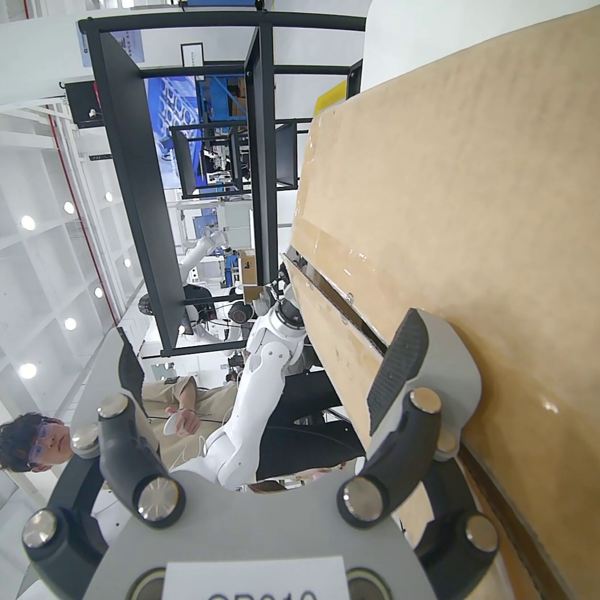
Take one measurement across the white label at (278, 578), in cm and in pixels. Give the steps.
Actual size ≈ 3.1 cm
Opposite edges: (165, 578), (346, 578)
Size in the image = 346 - 165 = 181 px
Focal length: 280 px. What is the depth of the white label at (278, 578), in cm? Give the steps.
Depth = focal length × actual size / size in the image = 280 × 3.1 / 181 = 4.8 cm
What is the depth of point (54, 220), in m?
3.702
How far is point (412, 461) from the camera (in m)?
0.062
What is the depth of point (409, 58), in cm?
33.2
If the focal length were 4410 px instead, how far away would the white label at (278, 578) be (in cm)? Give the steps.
Depth = focal length × actual size / size in the image = 4410 × 3.1 / 181 = 75.5 cm
